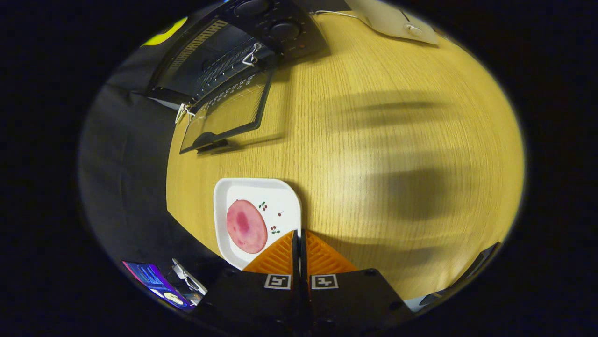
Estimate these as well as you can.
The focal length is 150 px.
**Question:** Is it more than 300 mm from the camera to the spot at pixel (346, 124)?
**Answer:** no

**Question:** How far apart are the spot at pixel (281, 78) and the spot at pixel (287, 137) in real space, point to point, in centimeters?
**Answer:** 11.1 cm

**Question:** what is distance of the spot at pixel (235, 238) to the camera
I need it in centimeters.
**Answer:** 18.8 cm

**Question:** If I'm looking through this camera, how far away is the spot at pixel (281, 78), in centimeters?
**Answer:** 17.9 cm

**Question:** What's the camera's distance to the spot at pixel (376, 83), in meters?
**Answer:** 0.118 m

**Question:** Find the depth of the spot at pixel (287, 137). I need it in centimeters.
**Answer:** 16.8 cm

